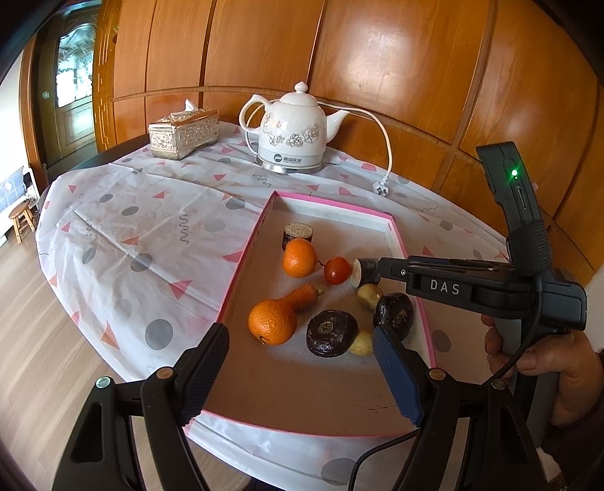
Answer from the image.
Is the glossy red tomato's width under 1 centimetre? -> no
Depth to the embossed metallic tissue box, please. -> 42.1 centimetres
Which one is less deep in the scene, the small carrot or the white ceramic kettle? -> the small carrot
